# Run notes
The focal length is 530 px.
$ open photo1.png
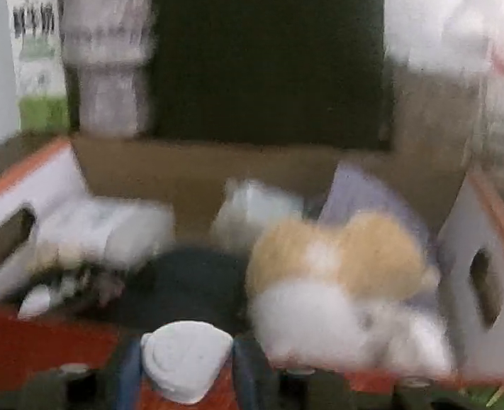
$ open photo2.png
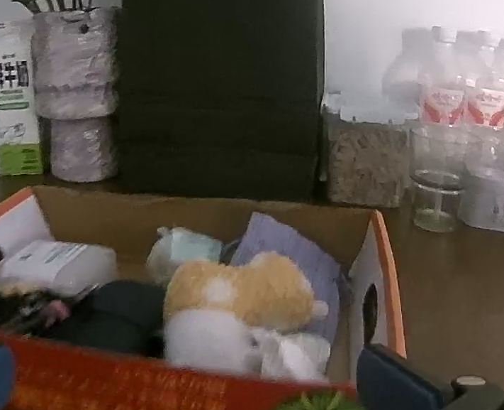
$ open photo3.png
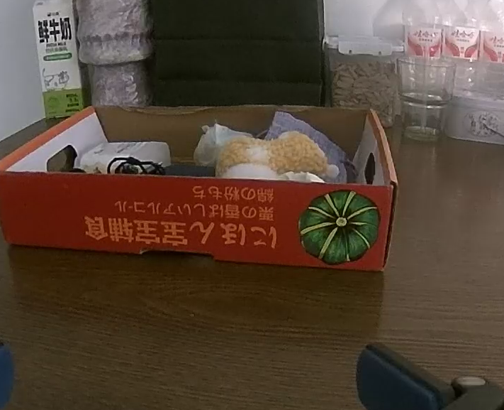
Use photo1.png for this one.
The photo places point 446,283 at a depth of 36 cm.
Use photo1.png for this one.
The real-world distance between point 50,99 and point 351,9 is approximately 41 cm.
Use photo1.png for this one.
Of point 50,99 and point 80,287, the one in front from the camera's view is point 80,287.
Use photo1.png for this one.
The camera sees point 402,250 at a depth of 29 cm.
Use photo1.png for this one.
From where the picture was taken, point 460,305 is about 32 cm away.
